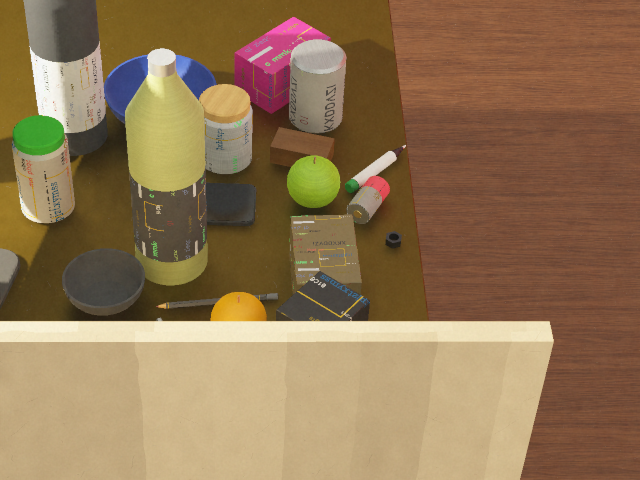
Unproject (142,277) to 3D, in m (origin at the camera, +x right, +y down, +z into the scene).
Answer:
(-0.210, 0.044, 1.613)

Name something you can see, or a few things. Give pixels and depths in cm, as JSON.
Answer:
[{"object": "battery", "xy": [368, 199], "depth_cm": 173.0}, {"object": "block", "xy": [299, 146], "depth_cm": 180.2}]

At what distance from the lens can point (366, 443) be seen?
109.8cm

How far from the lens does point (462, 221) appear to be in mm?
2923

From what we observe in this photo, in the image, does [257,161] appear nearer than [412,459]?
No

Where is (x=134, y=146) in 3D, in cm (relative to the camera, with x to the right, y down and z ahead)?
(-20.6, -10.4, 151.5)

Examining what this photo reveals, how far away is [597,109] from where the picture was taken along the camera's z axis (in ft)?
10.546

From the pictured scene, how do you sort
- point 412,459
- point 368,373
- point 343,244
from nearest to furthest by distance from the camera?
point 368,373 < point 412,459 < point 343,244

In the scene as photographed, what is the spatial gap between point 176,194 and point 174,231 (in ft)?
0.191

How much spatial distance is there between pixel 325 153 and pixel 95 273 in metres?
0.351

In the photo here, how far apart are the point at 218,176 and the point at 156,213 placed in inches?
9.41

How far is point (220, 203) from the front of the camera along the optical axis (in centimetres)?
174.7

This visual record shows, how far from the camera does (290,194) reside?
1.745 meters

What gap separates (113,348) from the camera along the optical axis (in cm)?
100.5

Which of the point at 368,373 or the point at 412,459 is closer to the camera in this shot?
the point at 368,373

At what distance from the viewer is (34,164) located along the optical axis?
64.67 inches

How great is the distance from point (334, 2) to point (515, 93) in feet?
4.062

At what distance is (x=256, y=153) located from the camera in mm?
1832
